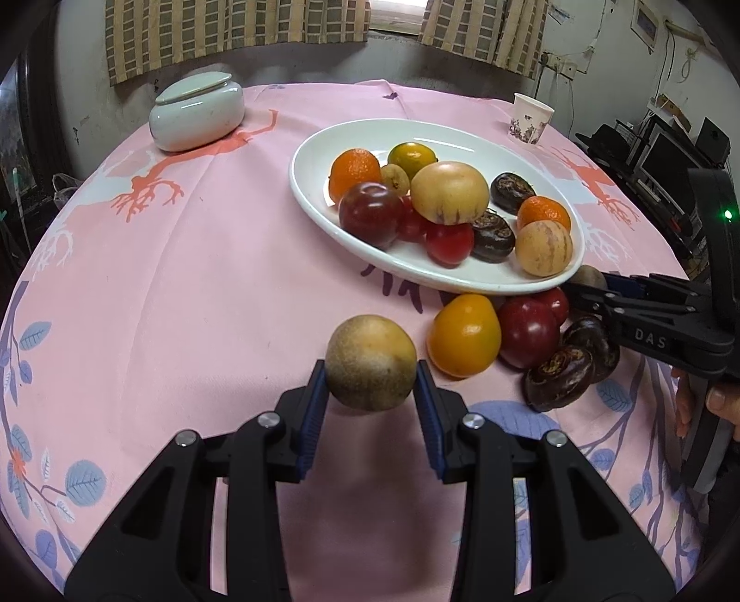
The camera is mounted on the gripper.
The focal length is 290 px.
Query: How much is the width of the round tan-brown fruit @ (371, 356)?
Result: 36mm
Query: How much distance lies between the paper cup @ (530, 118) and the round tan-brown fruit @ (371, 356), point to point?
Result: 454mm
